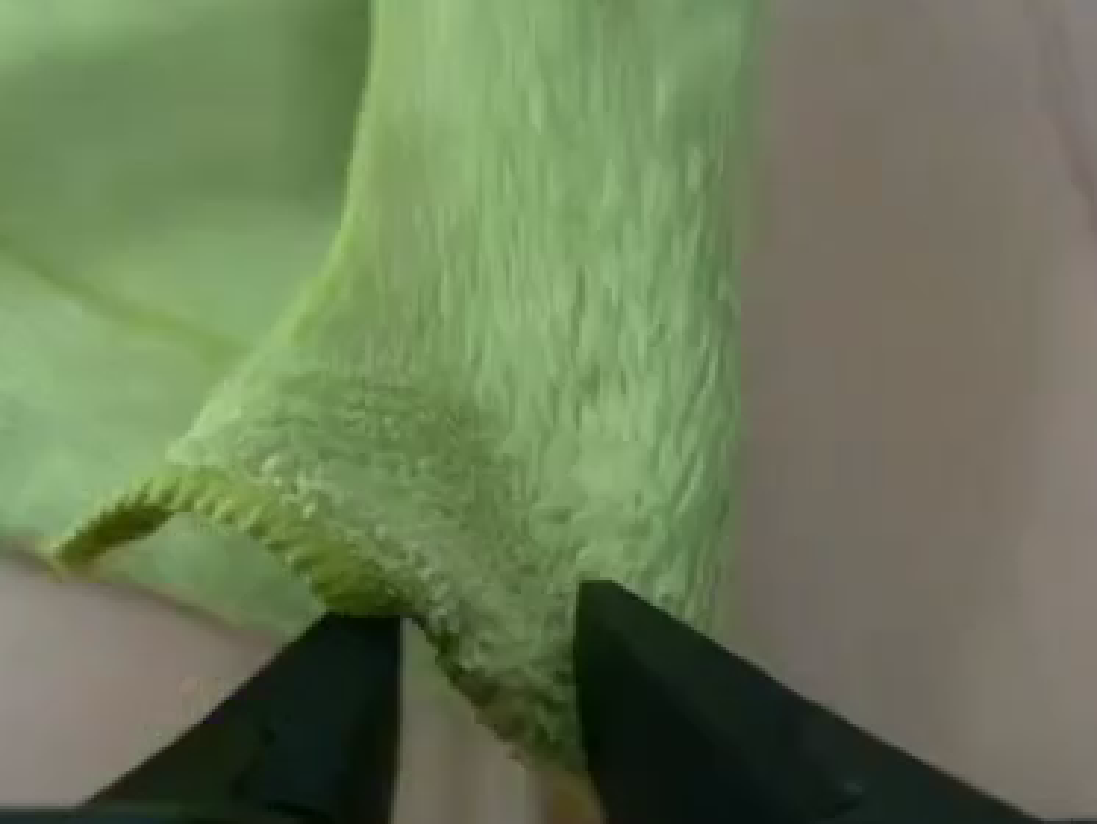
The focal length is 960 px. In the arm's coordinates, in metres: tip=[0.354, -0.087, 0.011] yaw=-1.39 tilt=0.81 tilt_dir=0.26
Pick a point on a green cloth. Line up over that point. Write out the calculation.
Green cloth: at (89, 231)
Where the gripper would land: (506, 627)
Error right in the image ≈ -0.069 m
Error up in the image ≈ 0.077 m
Image right, in the arm's axes = (cos(yaw), sin(yaw)) = (cos(-1.39), sin(-1.39)) = (0.180, -0.984)
Image up, in the arm's axes = (-sin(yaw), cos(yaw)) = (0.984, 0.180)
Move = error right × image right + error up × image up = -0.069 × (0.180, -0.984) + 0.077 × (0.984, 0.180) = (0.063, 0.082) m
Target = tip + move = (0.354, -0.087) + (0.063, 0.082) = (0.417, -0.005) m
Length of the move = √(0.063² + 0.082²) = 0.103 m
Lined up before moving (within 0.02 m)? 0.103 ≥ 0.02, so no
